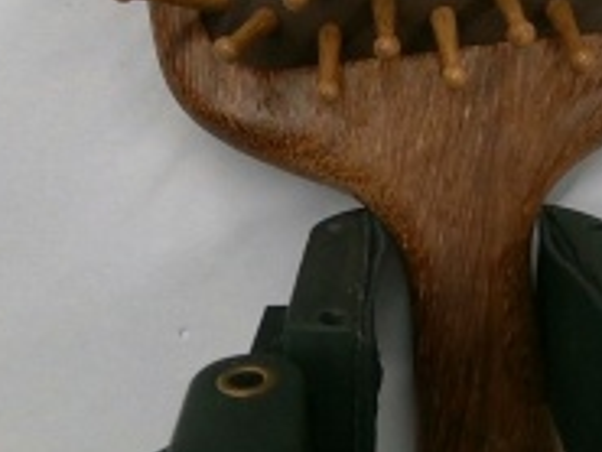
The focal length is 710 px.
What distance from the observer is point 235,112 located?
0.087 metres

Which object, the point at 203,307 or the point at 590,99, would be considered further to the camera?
the point at 203,307

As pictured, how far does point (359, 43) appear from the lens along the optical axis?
0.277 feet

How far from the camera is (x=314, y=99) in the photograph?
0.086 metres

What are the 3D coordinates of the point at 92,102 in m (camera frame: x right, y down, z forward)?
(-0.034, -0.020, 0.121)

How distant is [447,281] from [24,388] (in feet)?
0.244

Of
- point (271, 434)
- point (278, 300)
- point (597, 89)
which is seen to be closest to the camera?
point (271, 434)

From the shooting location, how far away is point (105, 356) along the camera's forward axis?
0.118 meters

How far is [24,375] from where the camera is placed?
0.120 m

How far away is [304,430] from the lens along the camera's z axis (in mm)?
63

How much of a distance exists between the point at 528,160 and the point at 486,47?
15 millimetres

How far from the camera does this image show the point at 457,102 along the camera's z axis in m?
0.083

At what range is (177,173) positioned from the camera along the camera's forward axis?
11.8 cm

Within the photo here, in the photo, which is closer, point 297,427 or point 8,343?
point 297,427

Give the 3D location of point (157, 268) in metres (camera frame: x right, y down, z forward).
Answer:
(-0.023, 0.007, 0.117)

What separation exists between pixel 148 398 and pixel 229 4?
0.210ft

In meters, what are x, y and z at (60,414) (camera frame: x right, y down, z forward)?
(-0.038, 0.030, 0.118)

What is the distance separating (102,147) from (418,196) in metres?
0.059

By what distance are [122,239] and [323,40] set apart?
53 mm

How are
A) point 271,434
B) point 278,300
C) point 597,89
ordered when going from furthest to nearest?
point 278,300 > point 597,89 > point 271,434

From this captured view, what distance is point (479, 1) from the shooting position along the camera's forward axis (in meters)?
0.082

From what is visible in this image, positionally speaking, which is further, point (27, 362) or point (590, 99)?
point (27, 362)
